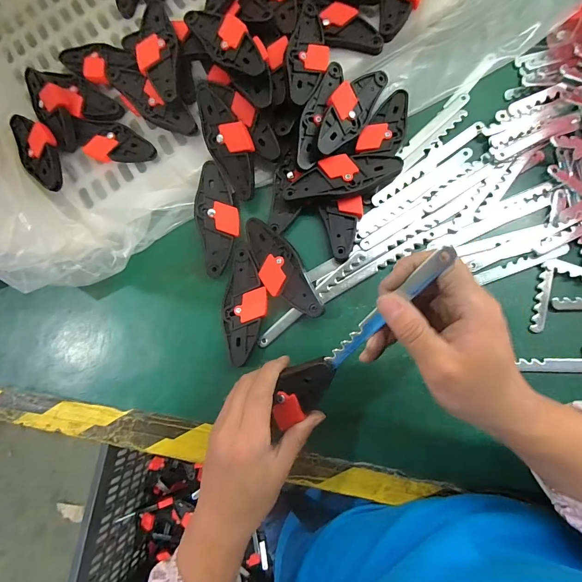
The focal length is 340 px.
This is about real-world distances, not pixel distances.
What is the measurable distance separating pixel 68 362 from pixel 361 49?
0.489m

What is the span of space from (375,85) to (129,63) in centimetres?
28.3

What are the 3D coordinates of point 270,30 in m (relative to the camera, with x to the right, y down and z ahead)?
(-0.022, -0.290, 0.376)

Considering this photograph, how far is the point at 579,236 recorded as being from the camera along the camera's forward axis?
34.0 cm

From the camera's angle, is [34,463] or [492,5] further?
[34,463]

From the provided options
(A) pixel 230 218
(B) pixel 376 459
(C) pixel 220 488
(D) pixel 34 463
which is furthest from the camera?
(D) pixel 34 463

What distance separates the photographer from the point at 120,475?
2.434 ft

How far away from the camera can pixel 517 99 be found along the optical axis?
0.367 meters

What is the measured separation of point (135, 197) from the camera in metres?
0.391

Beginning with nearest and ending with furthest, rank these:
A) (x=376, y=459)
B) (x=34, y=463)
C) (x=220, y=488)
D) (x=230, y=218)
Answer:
(x=220, y=488) → (x=376, y=459) → (x=230, y=218) → (x=34, y=463)

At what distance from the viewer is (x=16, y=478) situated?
1111mm

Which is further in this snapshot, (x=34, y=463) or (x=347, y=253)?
(x=34, y=463)

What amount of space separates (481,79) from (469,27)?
0.219ft

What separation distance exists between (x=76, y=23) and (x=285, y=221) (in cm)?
39.6

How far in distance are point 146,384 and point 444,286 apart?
0.325 metres

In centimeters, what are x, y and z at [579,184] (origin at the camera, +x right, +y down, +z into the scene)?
(29.5, -10.9, 34.6)

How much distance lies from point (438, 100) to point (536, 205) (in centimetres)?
15.7

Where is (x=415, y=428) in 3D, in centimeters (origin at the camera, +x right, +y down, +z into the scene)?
(12.5, 13.8, 33.8)

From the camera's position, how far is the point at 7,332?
0.407m

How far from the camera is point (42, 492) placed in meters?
1.075

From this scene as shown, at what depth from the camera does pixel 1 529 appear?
108.8 cm

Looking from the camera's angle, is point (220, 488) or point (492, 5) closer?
point (220, 488)

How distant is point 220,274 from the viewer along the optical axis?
374 millimetres
